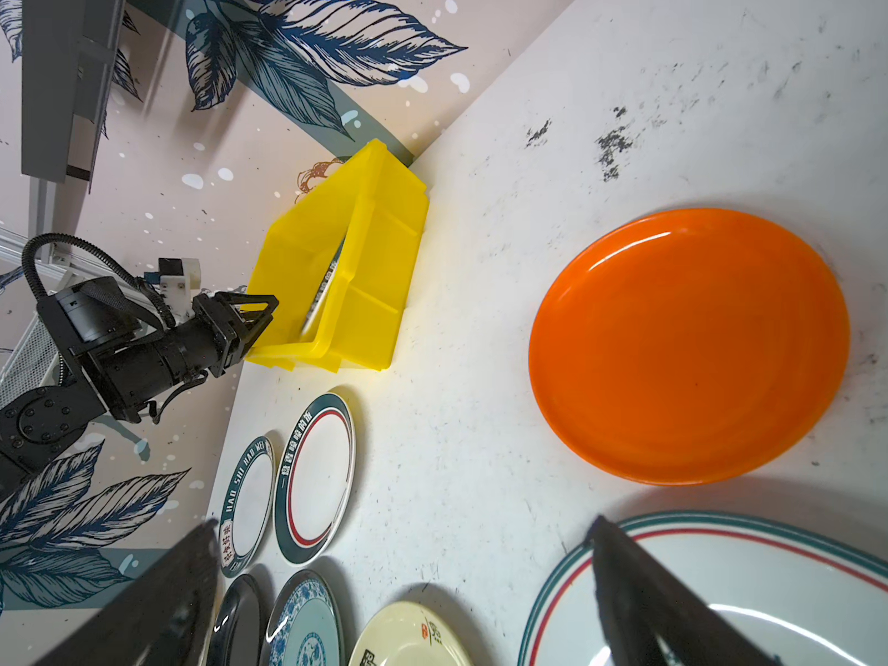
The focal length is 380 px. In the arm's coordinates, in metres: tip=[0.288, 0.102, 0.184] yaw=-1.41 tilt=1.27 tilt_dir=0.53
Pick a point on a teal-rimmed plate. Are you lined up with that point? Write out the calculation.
Teal-rimmed plate: pixel (824, 604)
Spot straight below the gripper: (663, 576)
Error right in the picture ≈ 0.055 m
Error up in the picture ≈ -0.012 m
Picture right, in the arm's axes = (cos(yaw), sin(yaw)) = (cos(-1.41), sin(-1.41)) = (0.160, -0.987)
Picture up, in the arm's axes = (-sin(yaw), cos(yaw)) = (0.987, 0.160)
Move = error right × picture right + error up × picture up = 0.055 × (0.160, -0.987) + (-0.012) × (0.987, 0.160) = (-0.003, -0.056) m
Target = tip + move = (0.288, 0.102) + (-0.003, -0.056) = (0.285, 0.046) m
Distance to move = √((-0.003)² + (-0.056)²) = 0.056 m
Lined up (within 0.02 m)? 0.056 ≥ 0.02, so no
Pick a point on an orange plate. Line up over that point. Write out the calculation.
Orange plate: pixel (691, 334)
Spot straight below the gripper: (663, 576)
Error right in the picture ≈ 0.058 m
Error up in the picture ≈ 0.106 m
Picture right, in the arm's axes = (cos(yaw), sin(yaw)) = (cos(-1.41), sin(-1.41)) = (0.160, -0.987)
Picture up, in the arm's axes = (-sin(yaw), cos(yaw)) = (0.987, 0.160)
Move = error right × picture right + error up × picture up = 0.058 × (0.160, -0.987) + 0.106 × (0.987, 0.160) = (0.114, -0.040) m
Target = tip + move = (0.288, 0.102) + (0.114, -0.040) = (0.402, 0.062) m
Distance to move = √(0.114² + (-0.040)²) = 0.121 m
Lined up to begin with (within 0.02 m)? 0.121 ≥ 0.02, so no
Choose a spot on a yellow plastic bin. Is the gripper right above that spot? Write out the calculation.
Yellow plastic bin: pixel (369, 206)
Spot straight below the gripper: (663, 576)
Error right in the picture ≈ -0.128 m
Error up in the picture ≈ 0.314 m
Picture right, in the arm's axes = (cos(yaw), sin(yaw)) = (cos(-1.41), sin(-1.41)) = (0.160, -0.987)
Picture up, in the arm's axes = (-sin(yaw), cos(yaw)) = (0.987, 0.160)
Move = error right × picture right + error up × picture up = -0.128 × (0.160, -0.987) + 0.314 × (0.987, 0.160) = (0.289, 0.177) m
Target = tip + move = (0.288, 0.102) + (0.289, 0.177) = (0.577, 0.279) m
Distance to move = √(0.289² + 0.177²) = 0.339 m
Lined up (within 0.02 m)? 0.339 ≥ 0.02, so no
